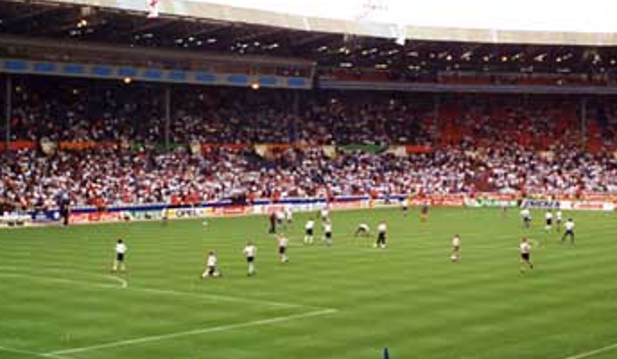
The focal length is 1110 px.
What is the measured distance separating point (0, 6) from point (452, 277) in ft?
131

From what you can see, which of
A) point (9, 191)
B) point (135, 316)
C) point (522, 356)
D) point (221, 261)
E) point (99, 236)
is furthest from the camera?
point (9, 191)

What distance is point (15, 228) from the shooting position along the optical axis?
2640 inches

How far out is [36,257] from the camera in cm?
5020

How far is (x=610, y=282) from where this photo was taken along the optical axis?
4213cm

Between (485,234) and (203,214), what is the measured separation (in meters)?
23.6

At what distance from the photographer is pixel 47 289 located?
39.9 metres

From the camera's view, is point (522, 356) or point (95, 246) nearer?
point (522, 356)

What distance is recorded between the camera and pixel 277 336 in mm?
31047

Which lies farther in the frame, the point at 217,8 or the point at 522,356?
the point at 217,8

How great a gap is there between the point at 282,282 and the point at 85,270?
8.96 m

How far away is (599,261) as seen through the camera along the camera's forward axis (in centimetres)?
4910

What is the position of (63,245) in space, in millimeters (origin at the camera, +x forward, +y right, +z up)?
(56272, -12246, -3259)

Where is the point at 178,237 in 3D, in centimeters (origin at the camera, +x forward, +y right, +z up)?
(6088, -706, -316)

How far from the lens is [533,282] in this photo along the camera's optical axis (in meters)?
41.8

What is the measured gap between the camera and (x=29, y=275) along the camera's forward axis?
144 feet

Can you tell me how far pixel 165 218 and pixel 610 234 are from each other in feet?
94.7

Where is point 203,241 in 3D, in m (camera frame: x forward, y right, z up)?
(58.41, -5.47, -3.22)

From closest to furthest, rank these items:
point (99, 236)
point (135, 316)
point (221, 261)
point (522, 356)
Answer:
1. point (522, 356)
2. point (135, 316)
3. point (221, 261)
4. point (99, 236)

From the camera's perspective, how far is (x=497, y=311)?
116 ft

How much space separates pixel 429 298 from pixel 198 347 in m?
10.7

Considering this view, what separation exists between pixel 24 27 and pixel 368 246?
3600 cm

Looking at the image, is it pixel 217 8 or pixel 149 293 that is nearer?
pixel 149 293
